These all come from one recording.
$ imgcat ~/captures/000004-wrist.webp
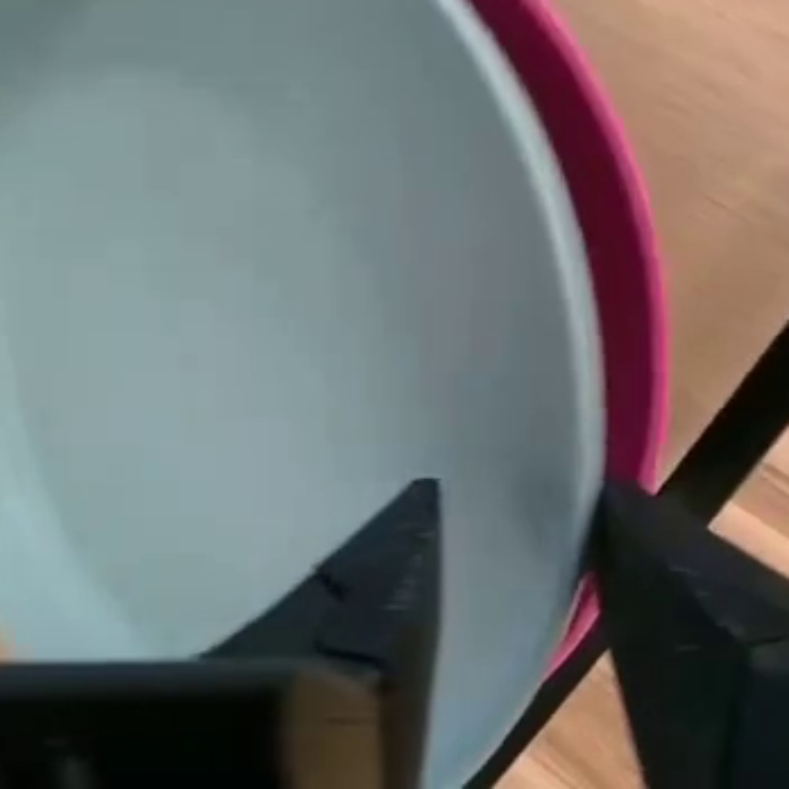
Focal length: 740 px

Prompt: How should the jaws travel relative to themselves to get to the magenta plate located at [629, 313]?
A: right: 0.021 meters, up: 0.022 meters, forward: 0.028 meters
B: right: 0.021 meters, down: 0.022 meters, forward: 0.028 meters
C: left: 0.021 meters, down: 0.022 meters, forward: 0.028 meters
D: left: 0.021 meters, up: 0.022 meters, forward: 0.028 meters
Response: A

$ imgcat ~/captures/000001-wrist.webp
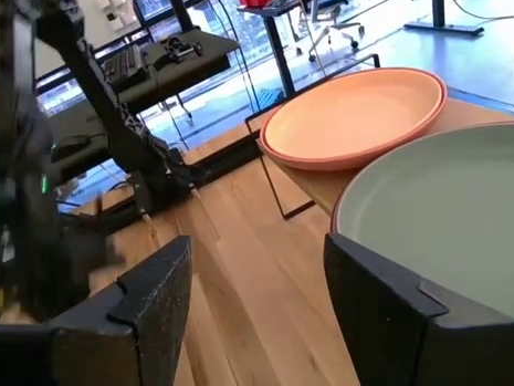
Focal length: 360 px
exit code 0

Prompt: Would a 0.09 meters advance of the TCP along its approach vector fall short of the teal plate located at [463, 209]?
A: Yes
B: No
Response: A

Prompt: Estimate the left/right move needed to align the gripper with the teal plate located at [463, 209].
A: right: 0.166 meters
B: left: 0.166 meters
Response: A

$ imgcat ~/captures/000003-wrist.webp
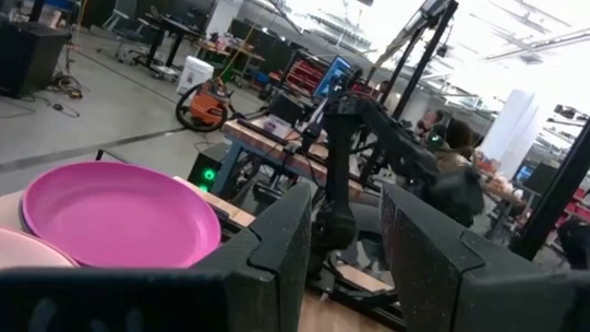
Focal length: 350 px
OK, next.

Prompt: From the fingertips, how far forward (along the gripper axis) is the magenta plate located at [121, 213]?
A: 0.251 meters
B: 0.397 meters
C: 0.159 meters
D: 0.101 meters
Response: A

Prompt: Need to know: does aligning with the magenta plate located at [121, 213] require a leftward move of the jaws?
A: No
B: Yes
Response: B

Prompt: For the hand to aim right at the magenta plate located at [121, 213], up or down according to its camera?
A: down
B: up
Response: A

